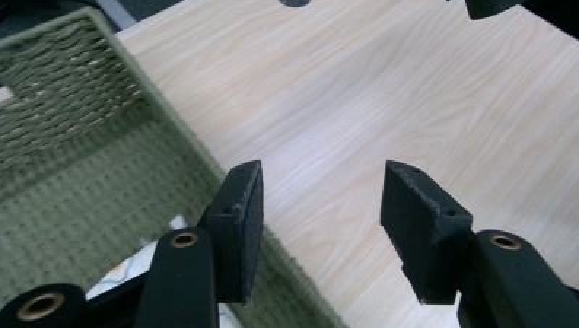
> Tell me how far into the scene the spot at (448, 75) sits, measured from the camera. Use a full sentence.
The z-distance from the camera to the spot at (448, 75) is 39.1 centimeters.
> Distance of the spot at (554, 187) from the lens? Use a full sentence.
The depth of the spot at (554, 187) is 32.8 centimeters.
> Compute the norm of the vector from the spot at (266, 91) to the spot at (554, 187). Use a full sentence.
A string stretched from the spot at (266, 91) to the spot at (554, 187) would measure 33.1 centimeters.
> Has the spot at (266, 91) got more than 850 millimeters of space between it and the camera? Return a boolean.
False
